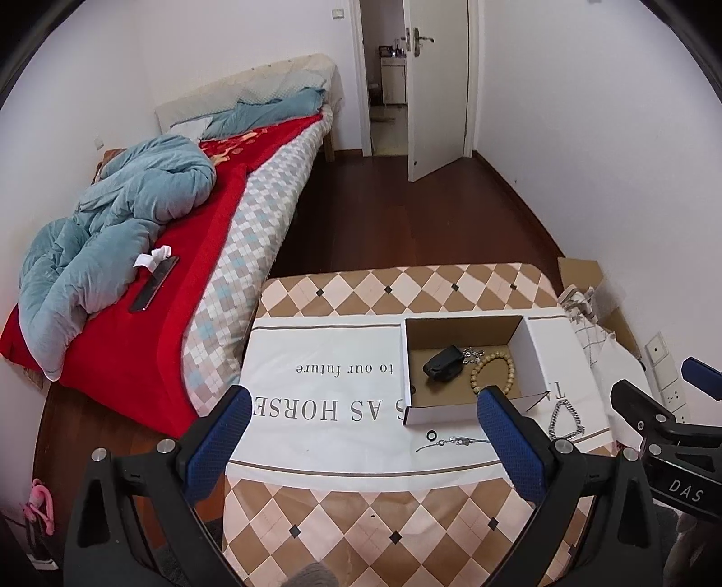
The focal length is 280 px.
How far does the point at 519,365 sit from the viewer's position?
0.35 meters

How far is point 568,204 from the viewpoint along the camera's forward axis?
3.211ft

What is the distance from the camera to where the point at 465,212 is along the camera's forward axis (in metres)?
1.47

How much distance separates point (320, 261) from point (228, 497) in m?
1.08

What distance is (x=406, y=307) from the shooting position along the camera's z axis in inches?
18.30

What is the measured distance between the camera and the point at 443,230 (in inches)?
53.50

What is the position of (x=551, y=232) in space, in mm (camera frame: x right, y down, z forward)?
(987, -388, 1176)

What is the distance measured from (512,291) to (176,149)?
3.857ft

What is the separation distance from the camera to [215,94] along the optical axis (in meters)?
1.47

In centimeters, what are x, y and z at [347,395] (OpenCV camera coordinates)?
(-2.2, 12.4, 37.2)

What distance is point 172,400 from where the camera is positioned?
390 mm

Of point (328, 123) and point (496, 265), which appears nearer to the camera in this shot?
point (496, 265)

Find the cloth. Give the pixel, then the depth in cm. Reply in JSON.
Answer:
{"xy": [325, 433], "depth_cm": 33.7}

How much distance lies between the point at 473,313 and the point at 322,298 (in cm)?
26.6

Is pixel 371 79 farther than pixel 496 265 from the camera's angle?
Yes

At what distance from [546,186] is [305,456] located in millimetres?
1575

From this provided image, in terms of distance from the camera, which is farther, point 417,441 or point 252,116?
point 252,116

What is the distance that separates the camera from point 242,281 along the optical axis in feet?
1.77
